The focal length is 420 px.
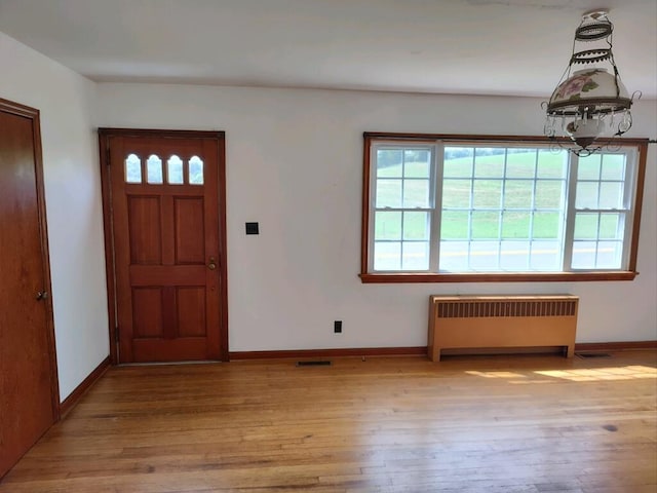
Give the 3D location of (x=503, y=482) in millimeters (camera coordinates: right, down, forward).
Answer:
(929, 1250, 2252)

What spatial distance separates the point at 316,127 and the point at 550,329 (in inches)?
110

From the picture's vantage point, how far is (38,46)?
2.49m

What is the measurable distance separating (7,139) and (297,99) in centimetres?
206

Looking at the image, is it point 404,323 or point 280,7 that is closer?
point 280,7

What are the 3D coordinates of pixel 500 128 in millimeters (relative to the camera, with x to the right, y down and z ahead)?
(1522, -1041, 3758)

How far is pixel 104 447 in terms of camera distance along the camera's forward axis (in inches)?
99.0

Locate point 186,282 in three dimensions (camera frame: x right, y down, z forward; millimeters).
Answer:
(-1226, 314, 3660)

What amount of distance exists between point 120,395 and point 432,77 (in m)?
3.29

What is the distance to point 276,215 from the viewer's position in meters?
3.68

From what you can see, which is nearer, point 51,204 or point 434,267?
point 51,204

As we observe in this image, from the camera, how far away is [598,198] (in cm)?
397

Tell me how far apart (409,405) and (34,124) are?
3.02m

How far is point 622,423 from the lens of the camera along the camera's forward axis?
2.85m

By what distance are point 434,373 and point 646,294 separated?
7.54ft

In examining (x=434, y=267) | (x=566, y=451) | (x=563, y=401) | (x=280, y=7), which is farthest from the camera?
(x=434, y=267)

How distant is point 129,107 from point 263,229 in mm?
1449

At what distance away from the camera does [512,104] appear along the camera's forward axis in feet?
12.3

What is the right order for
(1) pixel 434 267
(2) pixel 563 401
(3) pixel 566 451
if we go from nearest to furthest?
(3) pixel 566 451 < (2) pixel 563 401 < (1) pixel 434 267

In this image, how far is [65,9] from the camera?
6.47 ft

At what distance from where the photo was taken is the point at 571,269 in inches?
157

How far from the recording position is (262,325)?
381cm

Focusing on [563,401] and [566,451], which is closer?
[566,451]
